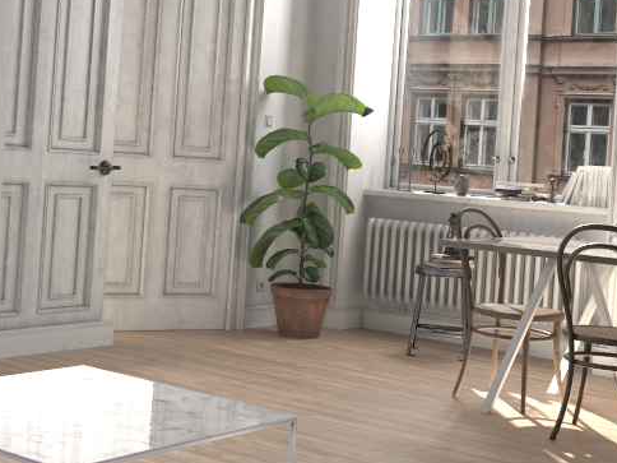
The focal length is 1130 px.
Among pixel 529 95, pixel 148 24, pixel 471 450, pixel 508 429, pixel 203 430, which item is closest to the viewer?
pixel 203 430

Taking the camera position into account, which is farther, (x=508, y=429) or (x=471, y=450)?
(x=508, y=429)

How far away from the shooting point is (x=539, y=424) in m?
5.13

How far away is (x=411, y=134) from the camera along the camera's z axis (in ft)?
25.7

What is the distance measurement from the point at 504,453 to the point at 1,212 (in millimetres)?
2775

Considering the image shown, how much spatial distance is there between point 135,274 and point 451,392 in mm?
2182

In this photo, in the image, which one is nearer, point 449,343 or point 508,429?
point 508,429

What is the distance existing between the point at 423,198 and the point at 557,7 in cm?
149

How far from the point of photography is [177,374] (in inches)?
222

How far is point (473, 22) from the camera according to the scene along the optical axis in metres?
7.53

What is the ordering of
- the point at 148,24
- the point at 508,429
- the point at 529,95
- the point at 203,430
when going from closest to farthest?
the point at 203,430 → the point at 508,429 → the point at 148,24 → the point at 529,95

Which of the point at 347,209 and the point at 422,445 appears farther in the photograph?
the point at 347,209

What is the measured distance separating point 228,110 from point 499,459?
335 centimetres

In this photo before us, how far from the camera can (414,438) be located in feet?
15.4

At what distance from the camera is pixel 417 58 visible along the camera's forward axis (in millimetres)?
7786

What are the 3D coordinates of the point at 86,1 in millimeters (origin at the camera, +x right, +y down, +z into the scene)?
(-1207, -1244, 6029)

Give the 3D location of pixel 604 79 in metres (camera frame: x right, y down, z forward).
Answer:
(1.83, -0.94, 7.02)

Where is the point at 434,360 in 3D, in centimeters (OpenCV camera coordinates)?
(72, 74, 663)

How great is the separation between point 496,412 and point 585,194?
6.73ft

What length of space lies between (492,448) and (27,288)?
2.59m

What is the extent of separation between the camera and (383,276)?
7.48 meters

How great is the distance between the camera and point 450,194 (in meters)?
7.60

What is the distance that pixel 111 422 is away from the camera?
2.89m
